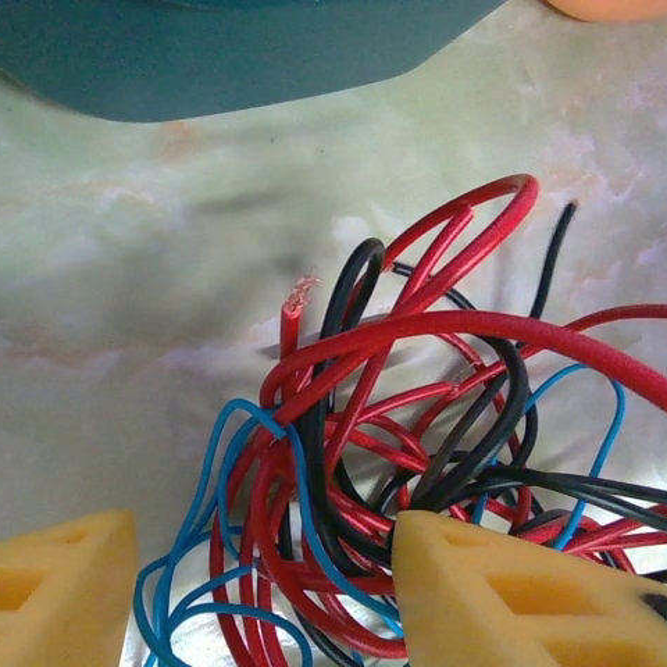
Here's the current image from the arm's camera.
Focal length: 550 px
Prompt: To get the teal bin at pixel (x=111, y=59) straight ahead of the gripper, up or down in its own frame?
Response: Up

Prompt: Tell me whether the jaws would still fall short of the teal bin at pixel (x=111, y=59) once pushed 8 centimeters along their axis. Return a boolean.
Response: False

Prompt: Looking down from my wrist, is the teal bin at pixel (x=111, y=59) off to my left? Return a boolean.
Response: True

